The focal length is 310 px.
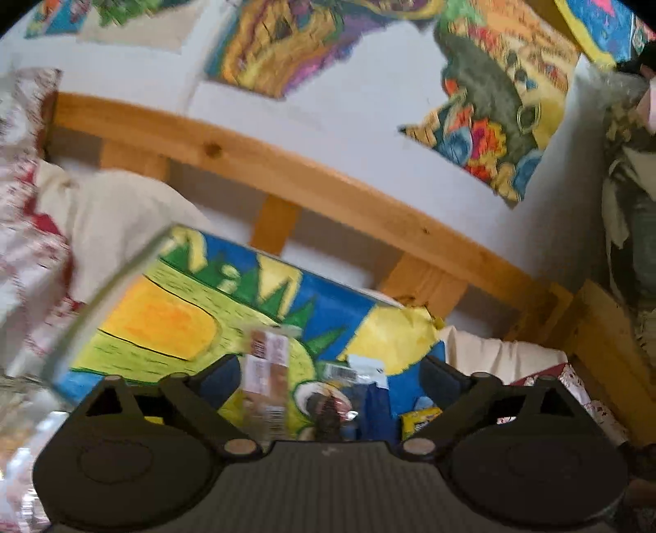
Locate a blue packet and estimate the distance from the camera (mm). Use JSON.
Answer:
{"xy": [372, 405], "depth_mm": 271}

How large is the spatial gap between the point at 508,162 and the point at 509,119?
0.071 m

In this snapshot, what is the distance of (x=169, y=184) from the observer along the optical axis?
0.343 metres

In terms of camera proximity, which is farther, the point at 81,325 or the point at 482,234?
the point at 482,234

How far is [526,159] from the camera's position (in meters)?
0.384

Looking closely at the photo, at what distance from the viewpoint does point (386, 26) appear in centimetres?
30.0

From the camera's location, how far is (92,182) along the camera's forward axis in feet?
0.894

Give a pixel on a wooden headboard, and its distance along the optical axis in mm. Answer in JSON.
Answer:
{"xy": [328, 180], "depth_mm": 340}

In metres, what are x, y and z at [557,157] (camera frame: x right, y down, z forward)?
(0.387, -0.217, 0.375)

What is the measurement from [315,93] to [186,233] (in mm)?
249

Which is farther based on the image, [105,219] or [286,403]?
[105,219]

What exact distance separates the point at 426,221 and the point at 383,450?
34.4cm

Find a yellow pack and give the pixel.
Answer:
[421,421]

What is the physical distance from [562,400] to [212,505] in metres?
0.096

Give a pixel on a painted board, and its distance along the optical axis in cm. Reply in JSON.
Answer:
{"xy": [163, 320], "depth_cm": 27.0}

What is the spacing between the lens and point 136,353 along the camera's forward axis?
9.14 inches

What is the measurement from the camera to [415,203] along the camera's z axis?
424 millimetres

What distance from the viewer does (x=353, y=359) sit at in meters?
0.316

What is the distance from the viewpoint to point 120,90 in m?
0.314

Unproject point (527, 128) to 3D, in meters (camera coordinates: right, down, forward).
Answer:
(0.314, -0.247, 0.359)

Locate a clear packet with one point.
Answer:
[328,410]

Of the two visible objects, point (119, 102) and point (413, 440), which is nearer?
point (413, 440)
